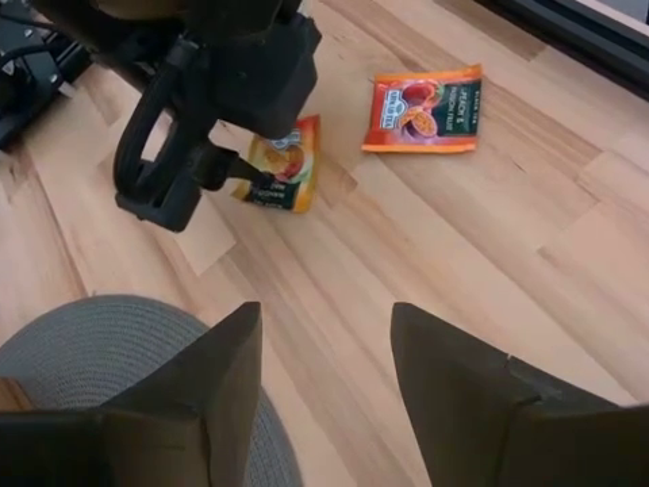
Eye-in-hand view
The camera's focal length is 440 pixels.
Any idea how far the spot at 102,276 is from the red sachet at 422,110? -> 29.2 cm
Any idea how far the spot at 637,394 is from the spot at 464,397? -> 21.0 cm
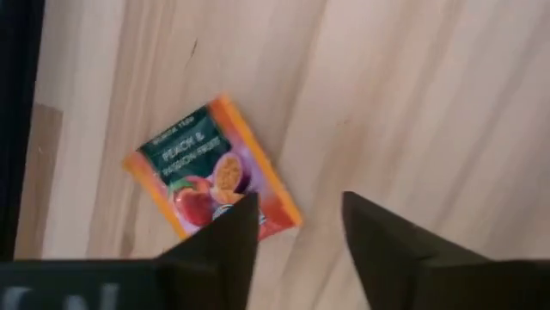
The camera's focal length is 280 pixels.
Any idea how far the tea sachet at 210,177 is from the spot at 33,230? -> 11.6 cm
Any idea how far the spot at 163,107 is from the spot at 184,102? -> 1.1 cm
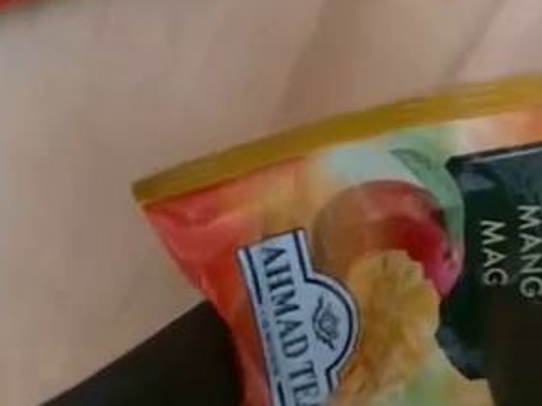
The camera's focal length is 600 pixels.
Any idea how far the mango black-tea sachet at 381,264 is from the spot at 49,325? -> 6.3 cm
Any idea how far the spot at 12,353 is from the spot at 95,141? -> 4.4 cm
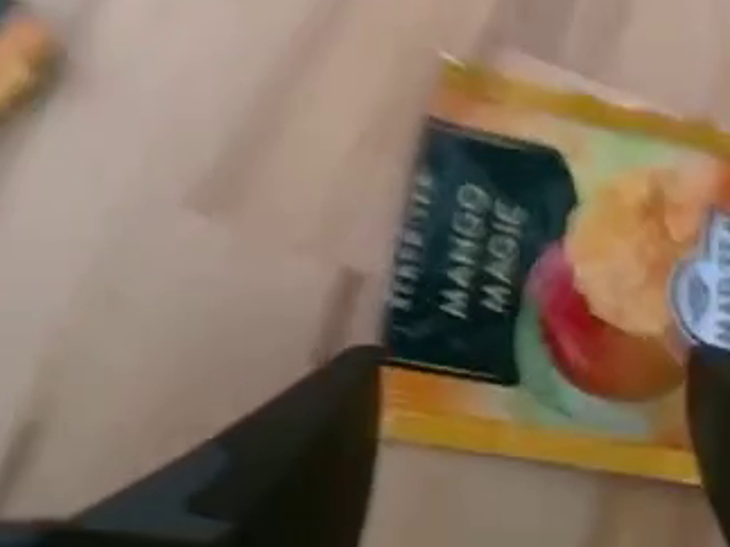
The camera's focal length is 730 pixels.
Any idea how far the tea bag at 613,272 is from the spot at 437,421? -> 4.0 cm
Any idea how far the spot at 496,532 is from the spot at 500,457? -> 1.2 cm
